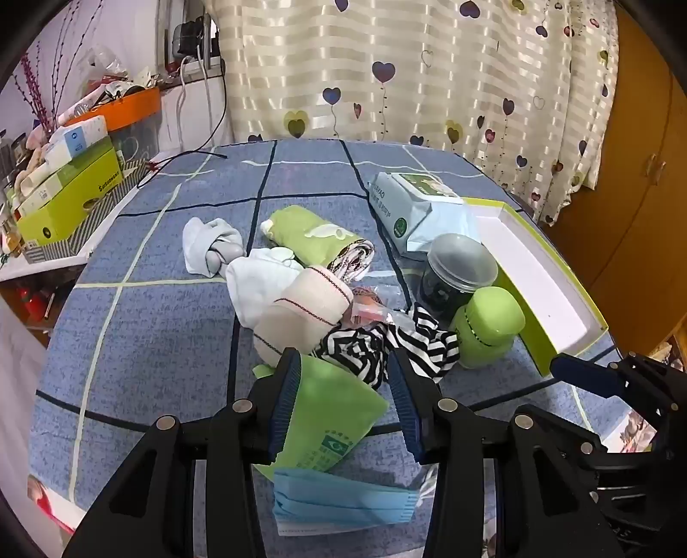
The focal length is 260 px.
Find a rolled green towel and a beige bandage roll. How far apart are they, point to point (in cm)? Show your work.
Rolled green towel: at (308, 231), depth ≈ 24.2 cm
Beige bandage roll: at (308, 304), depth ≈ 18.2 cm
Offset across the image ≈ 6.4 cm
Depth offset = 24.2 − 18.2 = 6.0 cm
Straight-line distance = √(offset across the image² + depth offset²) = √(6.4² + 6.0²) = 8.8 cm
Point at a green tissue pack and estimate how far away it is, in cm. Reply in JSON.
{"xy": [334, 411], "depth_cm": 16.7}
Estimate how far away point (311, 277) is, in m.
0.191
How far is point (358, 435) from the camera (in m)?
0.165
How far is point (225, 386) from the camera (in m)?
0.183
